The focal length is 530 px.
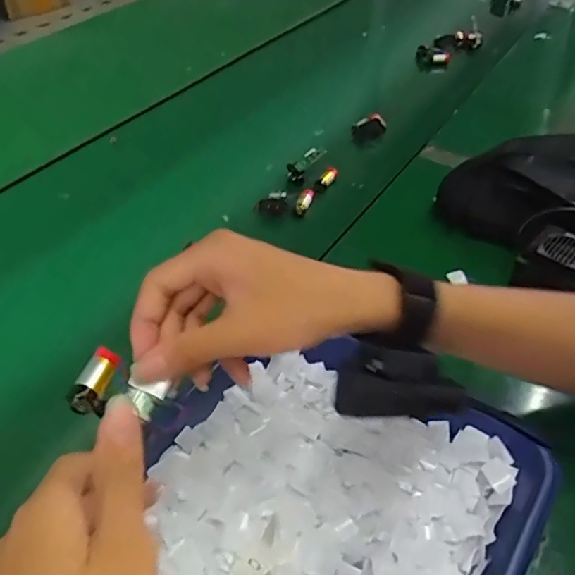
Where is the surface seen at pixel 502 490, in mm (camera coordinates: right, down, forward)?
(145, 137, 376)

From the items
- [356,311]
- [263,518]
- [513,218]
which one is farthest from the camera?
[513,218]

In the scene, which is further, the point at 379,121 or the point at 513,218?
the point at 379,121

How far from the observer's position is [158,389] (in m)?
0.289

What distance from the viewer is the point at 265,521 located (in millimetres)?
362

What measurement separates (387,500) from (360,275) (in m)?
0.167

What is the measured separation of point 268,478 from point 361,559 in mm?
81

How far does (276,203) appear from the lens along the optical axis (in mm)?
618

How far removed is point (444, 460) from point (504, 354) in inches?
3.85

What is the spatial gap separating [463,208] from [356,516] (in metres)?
0.380

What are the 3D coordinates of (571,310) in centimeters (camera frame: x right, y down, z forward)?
(18.3, 1.4, 35.4)

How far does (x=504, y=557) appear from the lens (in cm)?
33.5

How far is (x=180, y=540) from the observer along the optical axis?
357 millimetres

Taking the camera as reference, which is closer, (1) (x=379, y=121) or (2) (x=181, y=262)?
(2) (x=181, y=262)

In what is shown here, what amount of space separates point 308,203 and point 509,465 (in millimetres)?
355

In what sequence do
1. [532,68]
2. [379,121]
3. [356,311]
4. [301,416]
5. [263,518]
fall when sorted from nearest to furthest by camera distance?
1. [356,311]
2. [263,518]
3. [301,416]
4. [379,121]
5. [532,68]

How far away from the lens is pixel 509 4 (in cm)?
120.2

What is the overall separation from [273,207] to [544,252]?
28.7 centimetres

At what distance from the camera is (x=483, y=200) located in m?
0.592

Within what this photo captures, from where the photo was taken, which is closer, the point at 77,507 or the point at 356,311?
the point at 77,507

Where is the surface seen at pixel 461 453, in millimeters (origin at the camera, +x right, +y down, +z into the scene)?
(124, 118, 395)

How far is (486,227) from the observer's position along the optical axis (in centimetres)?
61.4

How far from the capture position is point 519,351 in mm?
346
